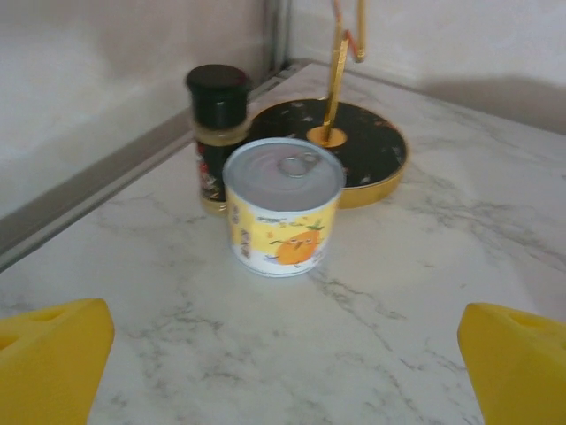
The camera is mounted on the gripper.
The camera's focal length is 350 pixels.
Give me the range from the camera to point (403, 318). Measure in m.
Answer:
0.219 m.
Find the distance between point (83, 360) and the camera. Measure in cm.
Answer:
8.4 cm.
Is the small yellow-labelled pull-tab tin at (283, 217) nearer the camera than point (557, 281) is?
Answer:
Yep.
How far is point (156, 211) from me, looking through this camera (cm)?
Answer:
27.4 cm.
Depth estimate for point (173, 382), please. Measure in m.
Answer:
0.184 m.
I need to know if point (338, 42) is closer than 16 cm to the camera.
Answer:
Nope.
